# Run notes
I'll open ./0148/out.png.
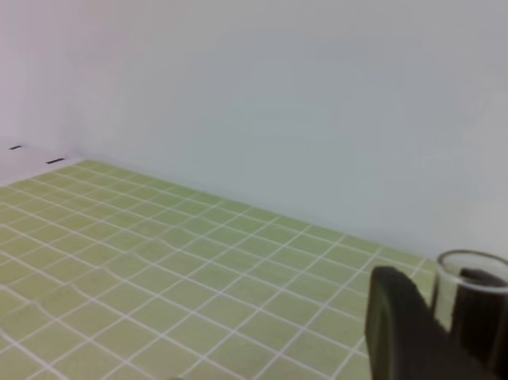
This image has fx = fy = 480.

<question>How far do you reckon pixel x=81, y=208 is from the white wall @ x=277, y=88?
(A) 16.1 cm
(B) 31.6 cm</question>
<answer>B</answer>
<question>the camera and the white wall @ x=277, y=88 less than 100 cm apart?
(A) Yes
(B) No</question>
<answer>A</answer>
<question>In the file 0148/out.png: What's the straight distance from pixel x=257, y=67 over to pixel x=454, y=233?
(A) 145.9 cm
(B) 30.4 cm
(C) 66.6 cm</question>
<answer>B</answer>
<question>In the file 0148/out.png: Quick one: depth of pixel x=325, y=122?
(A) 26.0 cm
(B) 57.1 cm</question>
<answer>B</answer>
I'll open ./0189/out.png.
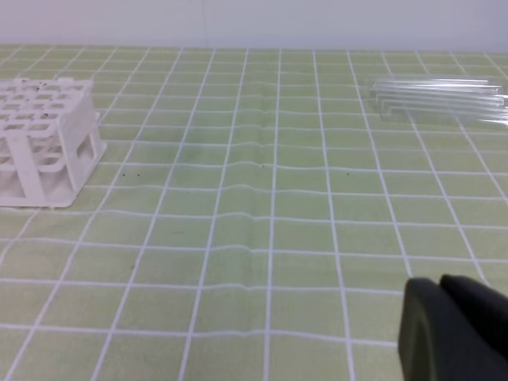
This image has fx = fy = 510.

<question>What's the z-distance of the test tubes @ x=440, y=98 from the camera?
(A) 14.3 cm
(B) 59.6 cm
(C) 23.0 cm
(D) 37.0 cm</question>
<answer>B</answer>
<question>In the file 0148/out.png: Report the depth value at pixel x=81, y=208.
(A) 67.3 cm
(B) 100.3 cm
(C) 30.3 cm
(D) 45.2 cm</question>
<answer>A</answer>
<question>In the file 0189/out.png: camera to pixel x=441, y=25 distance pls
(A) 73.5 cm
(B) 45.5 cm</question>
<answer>A</answer>
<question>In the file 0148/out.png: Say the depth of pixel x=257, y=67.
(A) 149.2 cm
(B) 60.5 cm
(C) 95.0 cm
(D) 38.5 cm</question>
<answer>B</answer>
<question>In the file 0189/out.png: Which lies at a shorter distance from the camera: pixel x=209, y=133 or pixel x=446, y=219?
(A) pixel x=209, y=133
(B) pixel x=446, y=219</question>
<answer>B</answer>
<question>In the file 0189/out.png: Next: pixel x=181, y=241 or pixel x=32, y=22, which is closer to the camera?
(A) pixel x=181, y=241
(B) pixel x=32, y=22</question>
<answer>A</answer>
